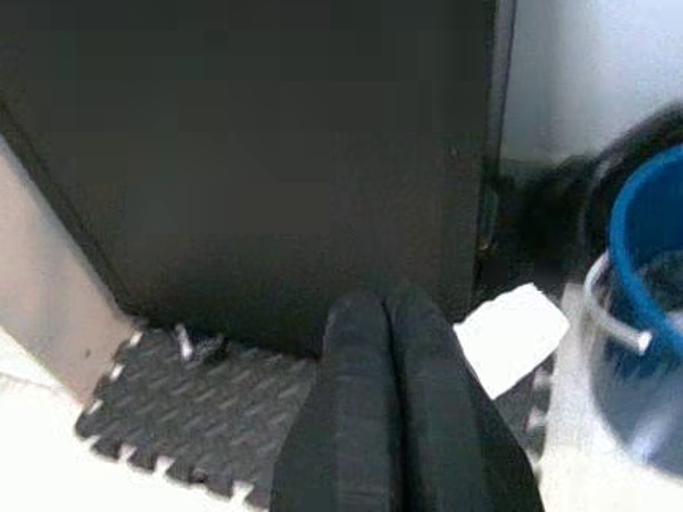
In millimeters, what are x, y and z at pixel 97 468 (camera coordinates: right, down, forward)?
(-324, 281, 876)

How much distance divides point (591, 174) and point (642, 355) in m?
0.262

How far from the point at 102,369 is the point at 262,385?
23.5 cm

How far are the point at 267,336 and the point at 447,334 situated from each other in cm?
81.9

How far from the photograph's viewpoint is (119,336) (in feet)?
3.087

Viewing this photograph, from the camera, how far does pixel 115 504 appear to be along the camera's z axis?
849 mm

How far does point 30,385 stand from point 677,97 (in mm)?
990

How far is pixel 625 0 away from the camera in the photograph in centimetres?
76.0

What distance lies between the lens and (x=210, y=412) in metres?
0.886

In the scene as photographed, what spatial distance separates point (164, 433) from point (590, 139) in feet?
2.418

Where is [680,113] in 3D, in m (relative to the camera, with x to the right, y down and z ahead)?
(0.444, -0.187, 0.836)

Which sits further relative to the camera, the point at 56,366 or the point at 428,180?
the point at 56,366

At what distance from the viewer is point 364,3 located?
0.421 meters

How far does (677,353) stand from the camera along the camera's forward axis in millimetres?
610

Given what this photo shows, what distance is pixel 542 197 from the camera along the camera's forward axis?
944 millimetres

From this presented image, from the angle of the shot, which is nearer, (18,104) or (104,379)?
(18,104)

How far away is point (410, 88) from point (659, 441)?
0.533 m

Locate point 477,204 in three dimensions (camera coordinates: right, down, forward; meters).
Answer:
(0.114, -0.044, 0.545)

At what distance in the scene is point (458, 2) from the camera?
398 millimetres

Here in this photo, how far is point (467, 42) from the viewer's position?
42.1cm
